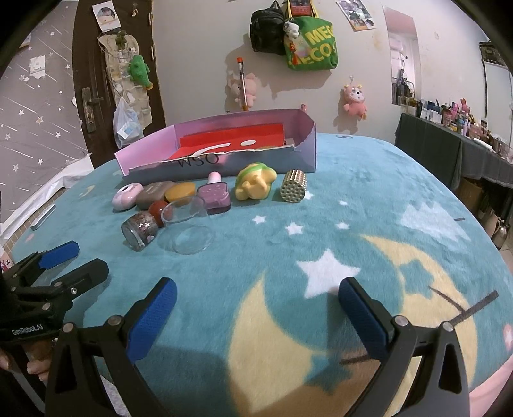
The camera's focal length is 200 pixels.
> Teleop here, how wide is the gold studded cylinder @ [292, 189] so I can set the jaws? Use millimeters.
It measures about 24 millimeters.
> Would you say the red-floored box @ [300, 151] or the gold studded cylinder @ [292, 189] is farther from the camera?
It's the red-floored box.
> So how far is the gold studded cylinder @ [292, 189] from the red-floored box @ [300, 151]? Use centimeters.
Roughly 7.1 centimeters.
